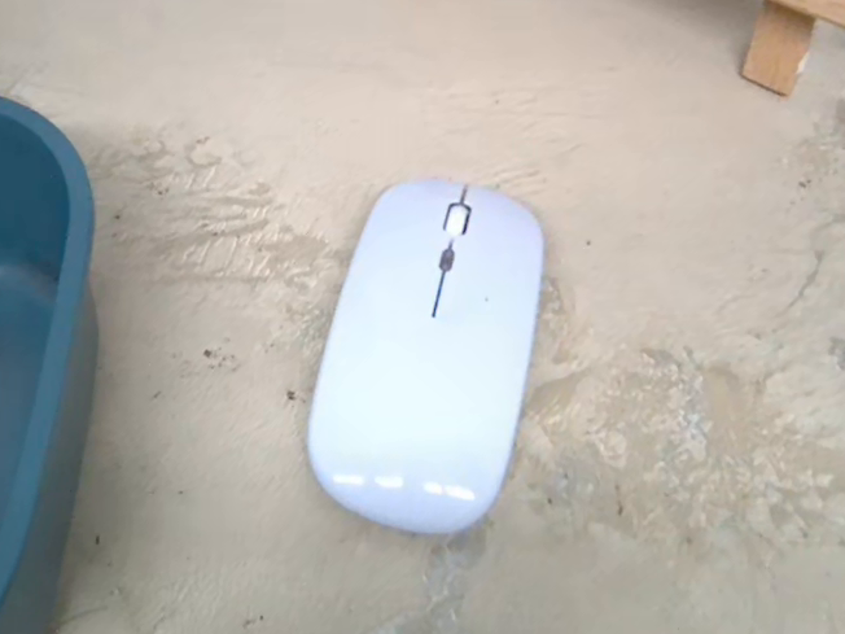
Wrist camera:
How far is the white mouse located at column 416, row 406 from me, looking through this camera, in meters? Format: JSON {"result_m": 0.239}
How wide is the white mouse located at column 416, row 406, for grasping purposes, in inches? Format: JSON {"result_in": 2.2}
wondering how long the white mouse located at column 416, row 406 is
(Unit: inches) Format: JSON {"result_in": 4.1}
